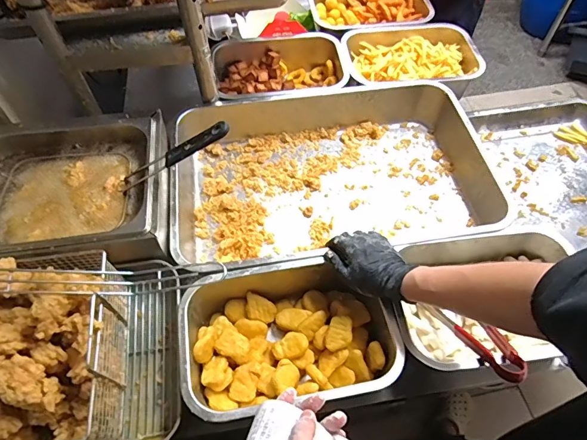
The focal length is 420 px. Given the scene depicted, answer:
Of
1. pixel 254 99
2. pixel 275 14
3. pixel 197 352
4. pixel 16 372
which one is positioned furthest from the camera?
pixel 275 14

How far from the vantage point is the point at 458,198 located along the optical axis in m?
0.865

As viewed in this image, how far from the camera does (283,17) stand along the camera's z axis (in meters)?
1.019

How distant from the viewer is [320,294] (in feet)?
2.367

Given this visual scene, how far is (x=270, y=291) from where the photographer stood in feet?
2.336

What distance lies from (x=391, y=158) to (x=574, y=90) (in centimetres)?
196.5

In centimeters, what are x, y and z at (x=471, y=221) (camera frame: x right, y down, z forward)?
(34.7, 0.3, 82.0)

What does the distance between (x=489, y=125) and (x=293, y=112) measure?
48.3cm

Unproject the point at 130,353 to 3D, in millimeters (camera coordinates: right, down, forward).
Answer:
(-251, 205, 648)

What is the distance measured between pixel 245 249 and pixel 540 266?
491 millimetres

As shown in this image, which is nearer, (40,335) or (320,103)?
(40,335)

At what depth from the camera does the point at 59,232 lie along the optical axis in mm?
671

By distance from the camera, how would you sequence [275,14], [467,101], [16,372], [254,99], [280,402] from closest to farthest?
[280,402] < [16,372] < [254,99] < [275,14] < [467,101]

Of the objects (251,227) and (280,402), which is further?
(251,227)

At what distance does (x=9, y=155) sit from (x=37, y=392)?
466 mm

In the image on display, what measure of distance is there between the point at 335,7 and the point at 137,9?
621mm

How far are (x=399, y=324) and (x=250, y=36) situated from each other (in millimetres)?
796

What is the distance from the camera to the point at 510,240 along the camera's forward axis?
0.719 metres

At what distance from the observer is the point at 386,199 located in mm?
866

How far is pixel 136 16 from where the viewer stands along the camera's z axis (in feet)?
2.555

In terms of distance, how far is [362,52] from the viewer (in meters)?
1.065

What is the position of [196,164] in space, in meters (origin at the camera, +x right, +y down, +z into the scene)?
(-0.211, -0.120, 0.915)

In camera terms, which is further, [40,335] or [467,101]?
[467,101]
